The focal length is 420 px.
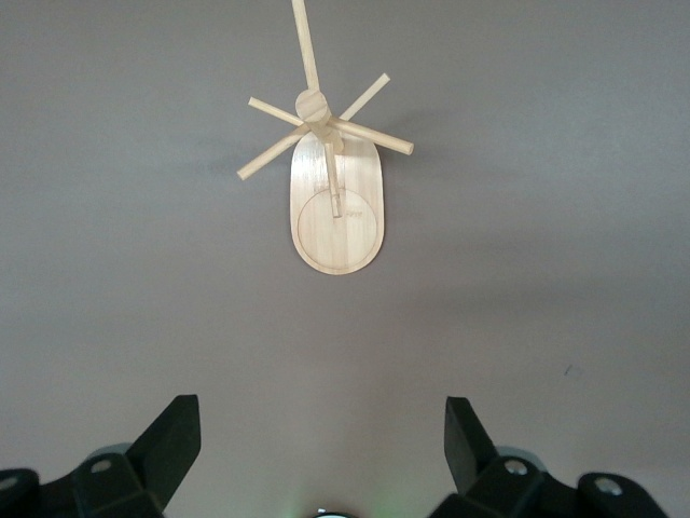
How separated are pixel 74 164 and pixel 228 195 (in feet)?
0.771

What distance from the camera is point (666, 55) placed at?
22.64 inches

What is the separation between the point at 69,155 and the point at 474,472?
71.0cm

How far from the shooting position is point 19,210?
0.634 meters

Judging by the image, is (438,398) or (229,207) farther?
(438,398)

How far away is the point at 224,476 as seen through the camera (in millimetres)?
700

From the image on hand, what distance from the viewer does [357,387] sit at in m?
0.667

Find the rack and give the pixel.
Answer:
[339, 237]

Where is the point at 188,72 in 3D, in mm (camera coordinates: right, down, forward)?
(-230, -273, 595)

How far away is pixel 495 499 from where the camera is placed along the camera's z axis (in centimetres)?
9.0

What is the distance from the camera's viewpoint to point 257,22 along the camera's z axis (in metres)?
0.581

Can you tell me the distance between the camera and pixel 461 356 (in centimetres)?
65.4

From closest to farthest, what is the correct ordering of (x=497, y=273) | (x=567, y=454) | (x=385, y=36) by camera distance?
1. (x=385, y=36)
2. (x=497, y=273)
3. (x=567, y=454)

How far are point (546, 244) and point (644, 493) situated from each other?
57.9cm

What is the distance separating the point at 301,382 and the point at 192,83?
478mm

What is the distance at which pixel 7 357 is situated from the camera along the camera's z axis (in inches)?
26.55

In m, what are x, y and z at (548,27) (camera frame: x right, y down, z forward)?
(0.277, -0.327, 0.573)

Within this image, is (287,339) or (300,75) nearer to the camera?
(300,75)
